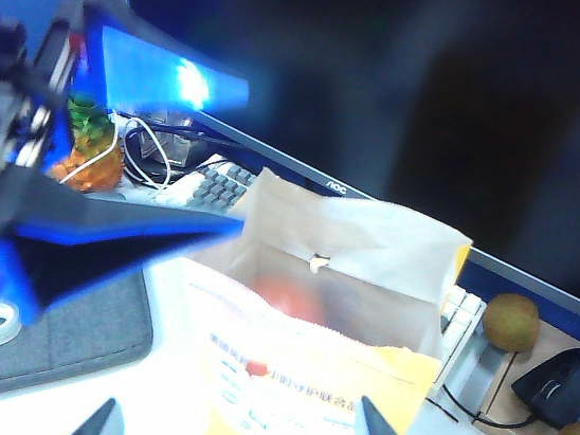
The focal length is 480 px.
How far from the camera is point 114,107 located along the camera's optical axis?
0.813 ft

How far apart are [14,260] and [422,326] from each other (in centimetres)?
26.4

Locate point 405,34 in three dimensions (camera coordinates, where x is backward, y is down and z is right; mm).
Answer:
(-389, -147, 93)

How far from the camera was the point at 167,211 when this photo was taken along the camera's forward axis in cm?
18.3

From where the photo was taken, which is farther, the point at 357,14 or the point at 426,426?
the point at 426,426

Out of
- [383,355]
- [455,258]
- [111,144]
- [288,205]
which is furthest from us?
[111,144]

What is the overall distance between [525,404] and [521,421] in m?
0.019

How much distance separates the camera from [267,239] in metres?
0.362

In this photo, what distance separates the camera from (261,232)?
36.0 centimetres

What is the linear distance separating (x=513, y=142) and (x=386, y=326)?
0.577 ft

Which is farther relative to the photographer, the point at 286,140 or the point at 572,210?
the point at 286,140

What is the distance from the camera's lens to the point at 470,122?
0.394m

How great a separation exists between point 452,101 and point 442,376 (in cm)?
29.2

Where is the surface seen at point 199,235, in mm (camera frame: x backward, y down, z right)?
(-196, 7, -37)

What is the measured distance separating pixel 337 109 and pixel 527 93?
166mm

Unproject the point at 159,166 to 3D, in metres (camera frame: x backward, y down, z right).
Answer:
(-0.726, -0.077, -0.197)

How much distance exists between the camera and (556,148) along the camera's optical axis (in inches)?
14.42

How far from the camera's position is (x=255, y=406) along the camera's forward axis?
1.091ft

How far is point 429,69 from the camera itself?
0.392 m

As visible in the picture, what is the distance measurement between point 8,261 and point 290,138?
388 mm

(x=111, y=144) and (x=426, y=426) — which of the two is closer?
(x=426, y=426)

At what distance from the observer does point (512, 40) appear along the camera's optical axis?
1.146ft

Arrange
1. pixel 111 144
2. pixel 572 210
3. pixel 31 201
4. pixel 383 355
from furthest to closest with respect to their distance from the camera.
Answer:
pixel 111 144 → pixel 572 210 → pixel 383 355 → pixel 31 201
